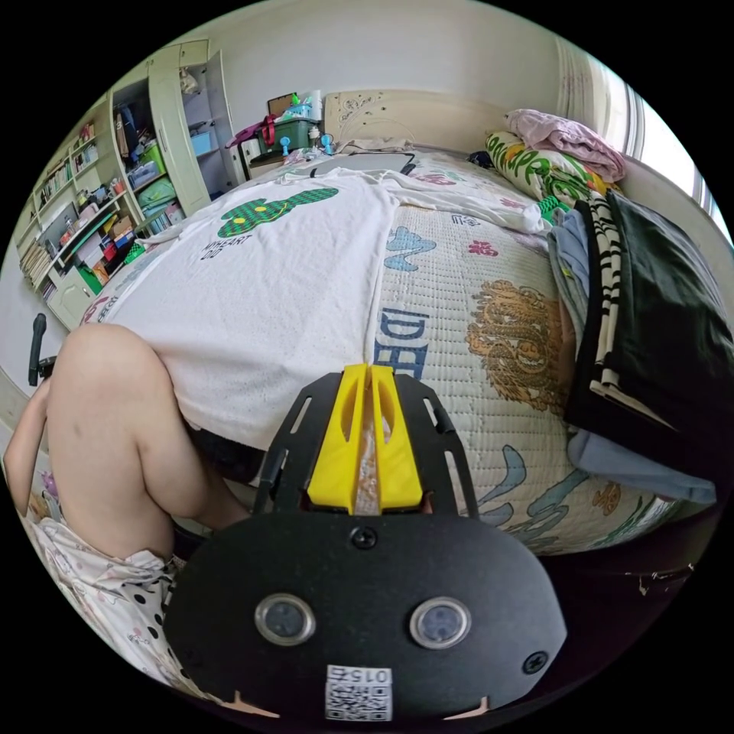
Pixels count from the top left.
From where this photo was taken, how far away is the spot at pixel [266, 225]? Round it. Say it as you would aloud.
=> Forty-two centimetres.
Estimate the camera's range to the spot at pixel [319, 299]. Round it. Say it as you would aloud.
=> Twenty-seven centimetres.
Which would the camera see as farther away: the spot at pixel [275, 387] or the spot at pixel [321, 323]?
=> The spot at pixel [321, 323].
